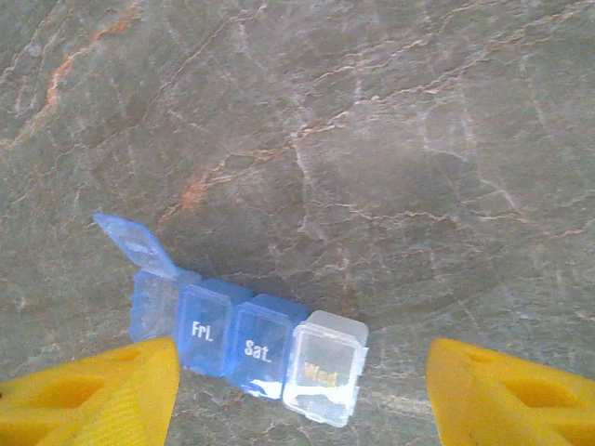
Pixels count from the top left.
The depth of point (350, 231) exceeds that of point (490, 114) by 2.3 cm.
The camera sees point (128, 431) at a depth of 6.8 cm.
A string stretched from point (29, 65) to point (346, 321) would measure 23.6 cm.
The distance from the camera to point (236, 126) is 17.3 cm.
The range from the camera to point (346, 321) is 15.4 cm.
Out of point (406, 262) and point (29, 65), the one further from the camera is point (29, 65).
